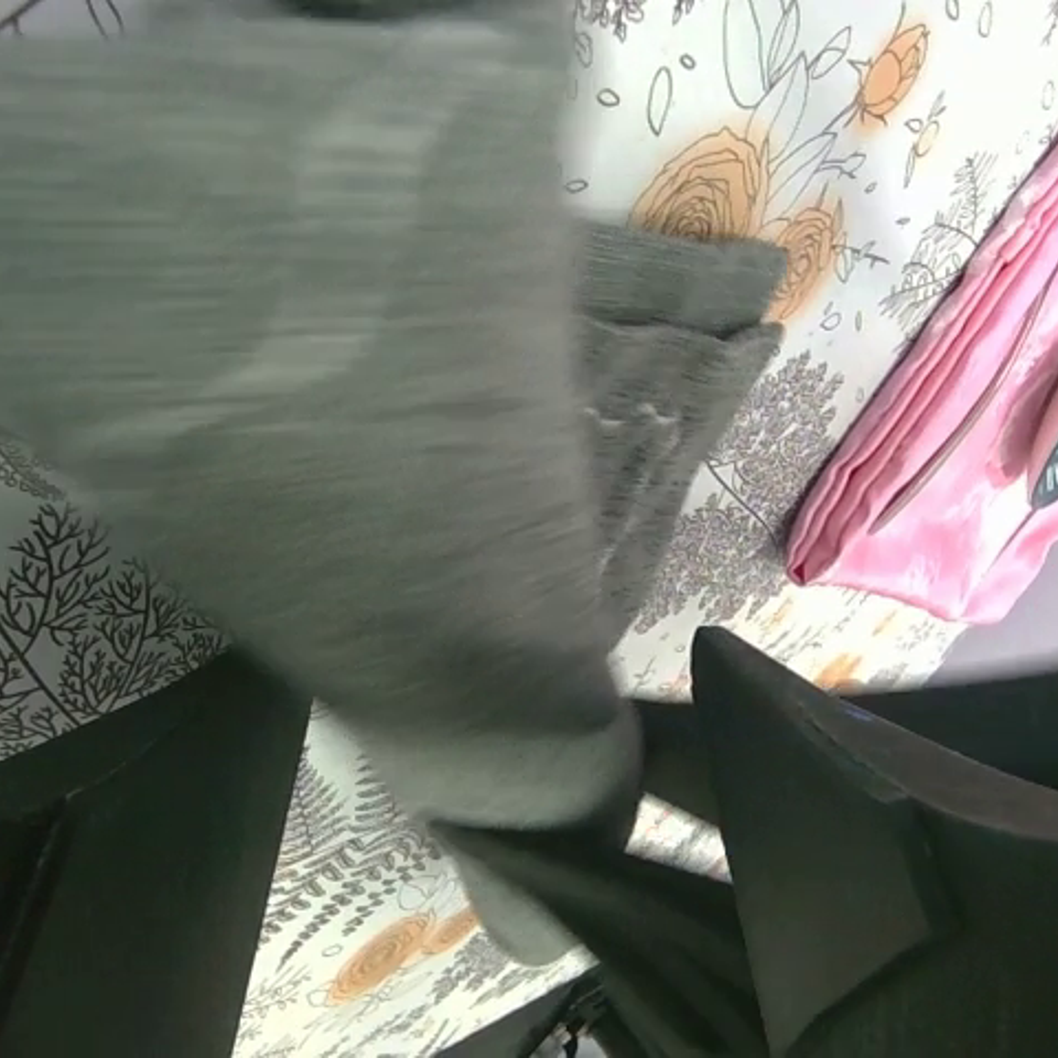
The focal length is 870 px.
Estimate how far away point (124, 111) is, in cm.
7.6
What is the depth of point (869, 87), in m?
0.16
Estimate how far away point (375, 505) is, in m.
0.11
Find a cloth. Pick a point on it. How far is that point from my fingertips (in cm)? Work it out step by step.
Where the fingertips would meet: pixel (497, 641), depth: about 14.9 cm
Cloth: pixel (270, 247), depth: about 8.6 cm
Forward = object depth - fingertip depth = 8.6 - 14.9 = -6.3 cm
Right of the fingertips: about -2.2 cm
Down from the fingertips: about -4.7 cm
Total distance = sqrt(forward^2 + right^2 + down^2) = sqrt((-6.3)^2 + (-2.2)^2 + (-4.7)^2) = 8.2 cm
